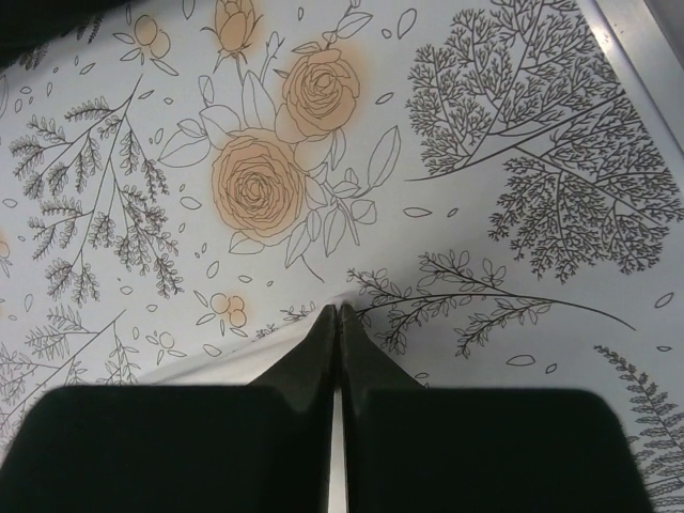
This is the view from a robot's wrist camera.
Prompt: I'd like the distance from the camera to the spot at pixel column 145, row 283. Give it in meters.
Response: 0.18 m

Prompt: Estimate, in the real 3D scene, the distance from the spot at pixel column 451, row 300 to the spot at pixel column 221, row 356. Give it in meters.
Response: 0.10 m

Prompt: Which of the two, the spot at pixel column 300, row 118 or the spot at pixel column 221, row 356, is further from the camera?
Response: the spot at pixel column 221, row 356

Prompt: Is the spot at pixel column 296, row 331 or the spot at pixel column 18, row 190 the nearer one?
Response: the spot at pixel column 296, row 331

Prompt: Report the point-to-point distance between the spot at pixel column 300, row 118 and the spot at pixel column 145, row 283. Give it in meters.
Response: 0.10 m

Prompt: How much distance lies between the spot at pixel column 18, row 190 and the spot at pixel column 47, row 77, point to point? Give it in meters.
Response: 0.06 m

